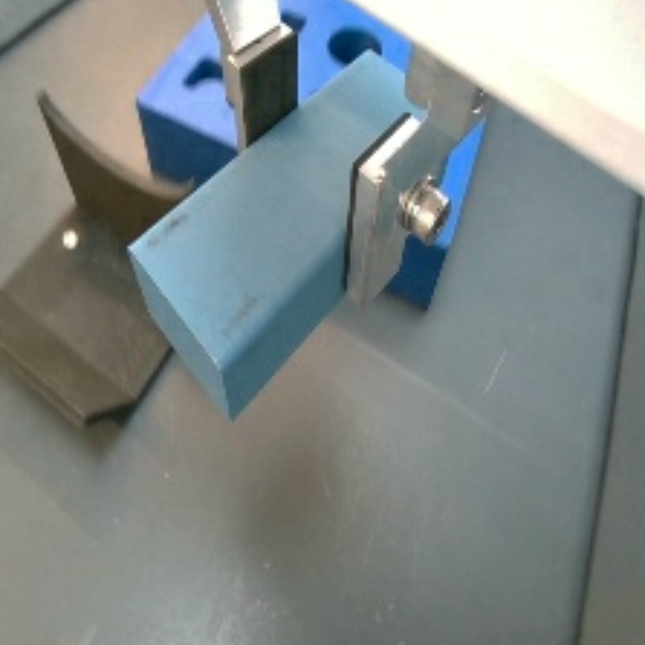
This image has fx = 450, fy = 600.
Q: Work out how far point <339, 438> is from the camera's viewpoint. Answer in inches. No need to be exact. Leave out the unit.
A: 11
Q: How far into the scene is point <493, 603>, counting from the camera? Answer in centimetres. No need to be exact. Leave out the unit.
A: 24
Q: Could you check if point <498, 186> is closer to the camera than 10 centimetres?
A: no
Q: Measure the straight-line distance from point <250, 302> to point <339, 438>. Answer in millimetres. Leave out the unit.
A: 167
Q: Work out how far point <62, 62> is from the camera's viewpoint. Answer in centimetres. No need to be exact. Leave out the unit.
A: 40
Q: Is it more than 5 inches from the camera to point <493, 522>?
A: yes
